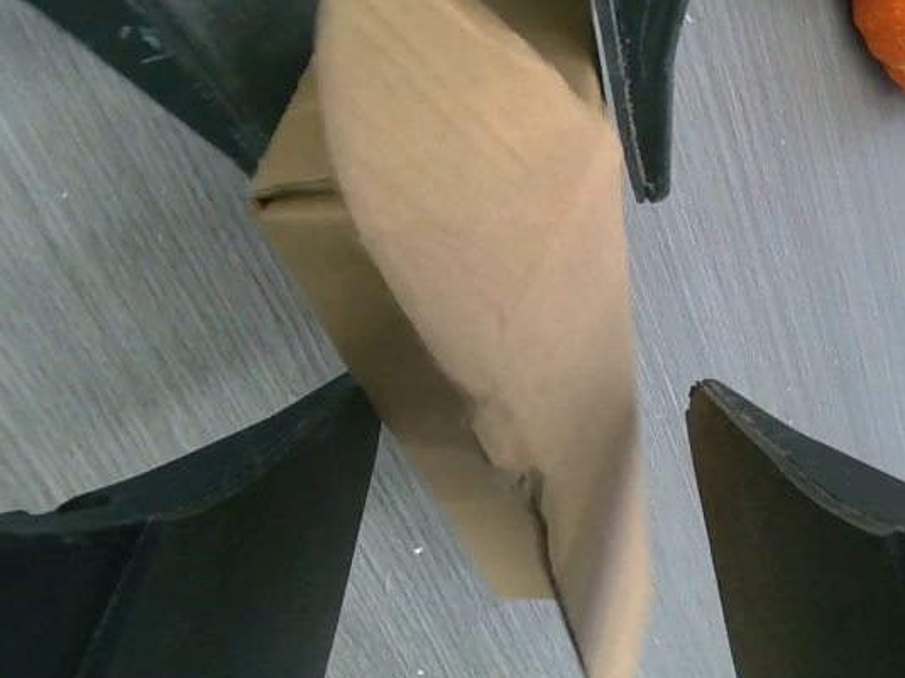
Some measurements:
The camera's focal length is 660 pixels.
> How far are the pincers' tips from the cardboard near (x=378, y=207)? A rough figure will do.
It measures 8 cm.
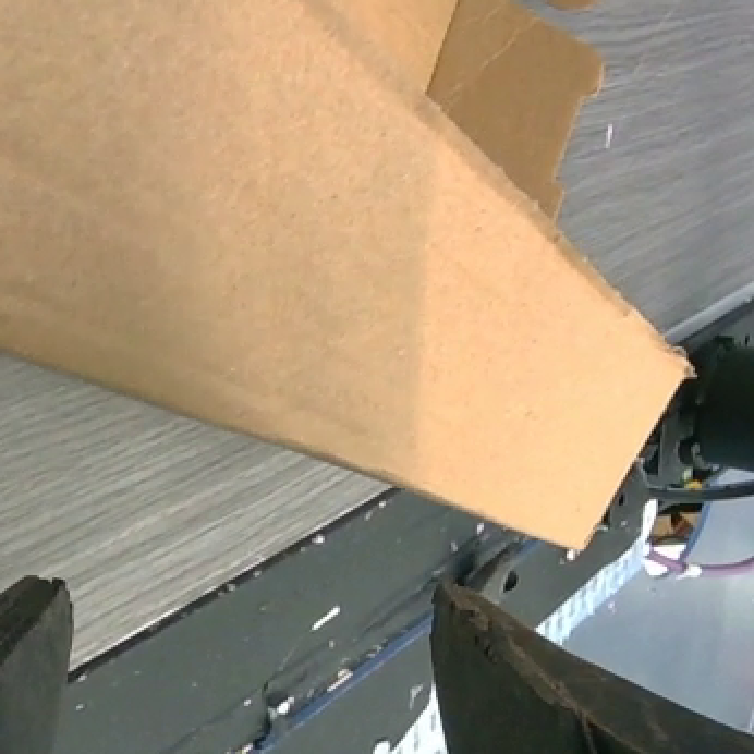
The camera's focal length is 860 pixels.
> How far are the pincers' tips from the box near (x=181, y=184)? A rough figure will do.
It measures 8 cm.
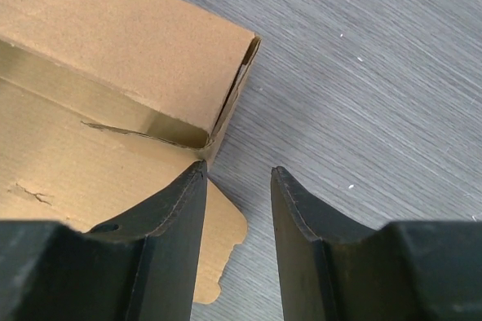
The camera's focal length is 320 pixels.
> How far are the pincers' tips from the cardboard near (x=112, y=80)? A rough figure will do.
It measures 7 cm.
